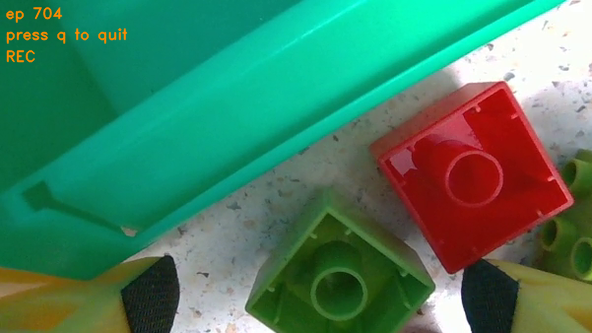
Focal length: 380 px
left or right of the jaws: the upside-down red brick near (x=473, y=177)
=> right
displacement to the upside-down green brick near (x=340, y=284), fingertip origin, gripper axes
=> 0.5 centimeters to the right, then 0.7 centimeters down, then 0.4 centimeters forward
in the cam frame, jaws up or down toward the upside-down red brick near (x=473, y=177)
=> up
